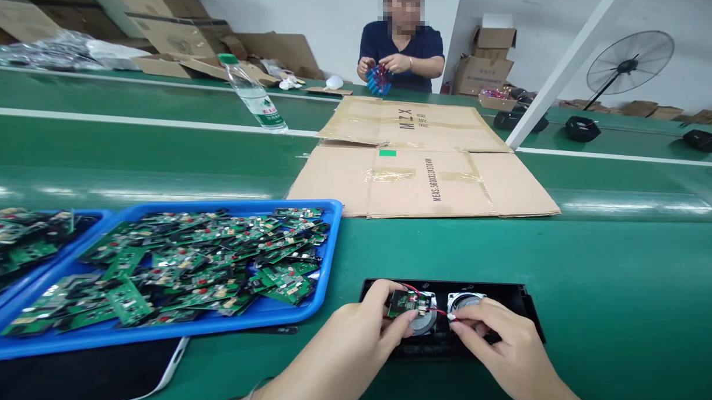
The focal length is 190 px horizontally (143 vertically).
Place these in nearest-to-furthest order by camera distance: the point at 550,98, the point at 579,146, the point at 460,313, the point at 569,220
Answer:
the point at 460,313 < the point at 569,220 < the point at 550,98 < the point at 579,146

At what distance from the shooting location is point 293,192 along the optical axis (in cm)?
48.6

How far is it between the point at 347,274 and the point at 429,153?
1.549 ft

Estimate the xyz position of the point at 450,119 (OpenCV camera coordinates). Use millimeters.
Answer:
(393, -469, 720)

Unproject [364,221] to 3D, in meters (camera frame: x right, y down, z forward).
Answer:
(0.019, 0.060, 0.401)

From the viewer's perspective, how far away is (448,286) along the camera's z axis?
26.8 cm

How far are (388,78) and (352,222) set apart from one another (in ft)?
3.295

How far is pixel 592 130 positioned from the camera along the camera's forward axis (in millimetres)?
512

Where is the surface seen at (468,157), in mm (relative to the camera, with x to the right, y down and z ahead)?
(345, -183, 510)

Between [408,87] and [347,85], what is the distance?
375 millimetres

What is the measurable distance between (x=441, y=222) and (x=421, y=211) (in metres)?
0.054

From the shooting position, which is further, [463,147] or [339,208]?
[463,147]

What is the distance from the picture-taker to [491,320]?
5.46 inches

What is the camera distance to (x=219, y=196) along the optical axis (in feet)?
1.765

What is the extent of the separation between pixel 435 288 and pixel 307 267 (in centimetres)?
20.8

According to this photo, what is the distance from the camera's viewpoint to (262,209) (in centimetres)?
45.0

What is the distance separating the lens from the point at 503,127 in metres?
0.631

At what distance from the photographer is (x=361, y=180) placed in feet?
1.609

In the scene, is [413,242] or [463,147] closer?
[413,242]

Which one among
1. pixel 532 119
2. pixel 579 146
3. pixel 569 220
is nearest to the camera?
pixel 569 220

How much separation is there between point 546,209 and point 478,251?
0.829 ft

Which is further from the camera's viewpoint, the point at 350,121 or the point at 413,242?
the point at 350,121

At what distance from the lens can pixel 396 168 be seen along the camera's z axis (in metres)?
0.508
